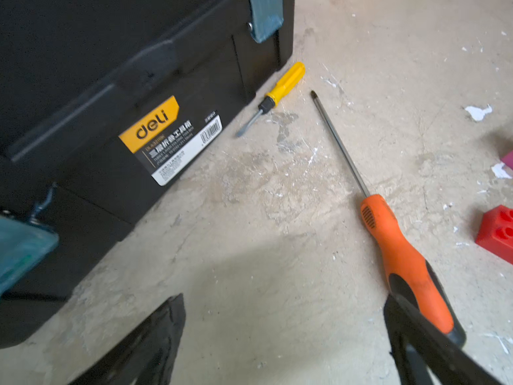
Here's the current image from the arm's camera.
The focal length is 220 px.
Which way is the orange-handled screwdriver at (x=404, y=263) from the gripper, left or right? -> right
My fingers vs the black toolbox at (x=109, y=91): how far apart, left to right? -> 10.4 cm left
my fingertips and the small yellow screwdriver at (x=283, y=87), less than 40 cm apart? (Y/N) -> Y
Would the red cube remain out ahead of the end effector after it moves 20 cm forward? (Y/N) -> N
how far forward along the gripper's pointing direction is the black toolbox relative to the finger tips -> approximately 7.6 cm
